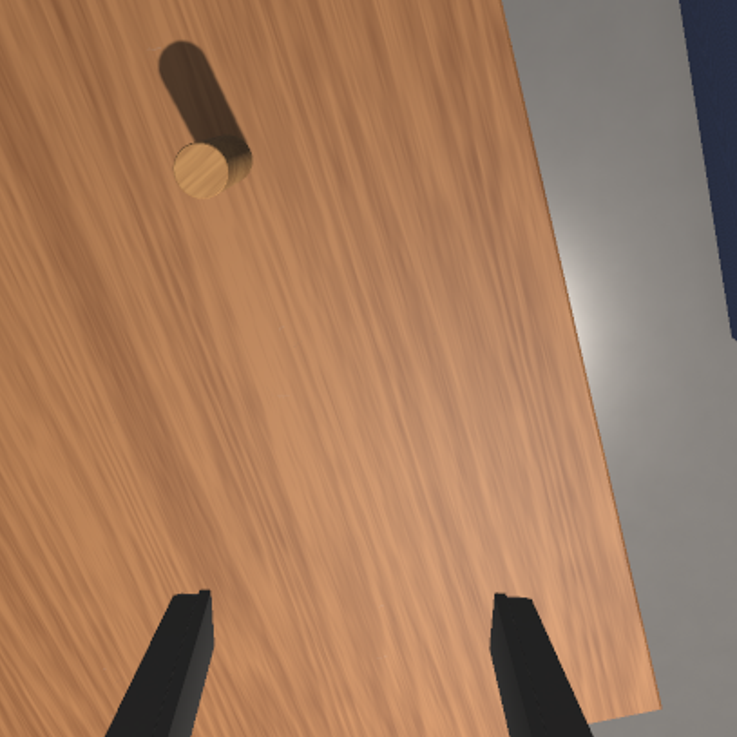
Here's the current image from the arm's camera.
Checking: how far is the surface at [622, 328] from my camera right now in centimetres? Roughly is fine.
111cm
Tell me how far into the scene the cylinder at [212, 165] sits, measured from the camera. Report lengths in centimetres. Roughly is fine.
35cm
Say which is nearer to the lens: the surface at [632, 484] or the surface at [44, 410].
the surface at [44, 410]
